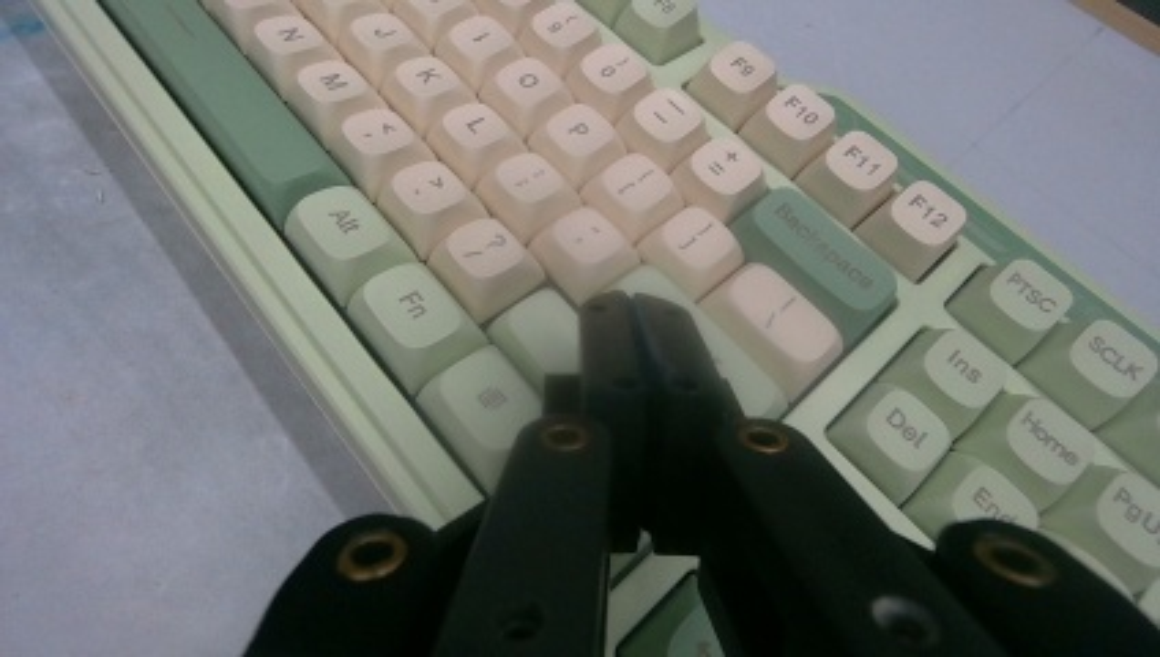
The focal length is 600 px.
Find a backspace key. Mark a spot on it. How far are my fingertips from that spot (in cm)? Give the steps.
Where the fingertips would meet: pixel (625, 363), depth ≈ 11.2 cm
Backspace key: pixel (824, 261), depth ≈ 12.5 cm
Ahead = object depth − fingertip depth = 12.5 − 11.2 = 1.3 cm
Right of the fingertips ≈ 4.3 cm
Down from the fingertips ≈ -2.1 cm
Straight-line distance = √(ahead² + right² + down²) = √(1.3² + 4.3² + (-2.1)²) = 5.0 cm
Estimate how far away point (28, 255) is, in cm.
13.1
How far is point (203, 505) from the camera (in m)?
0.113
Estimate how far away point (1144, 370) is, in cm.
11.9
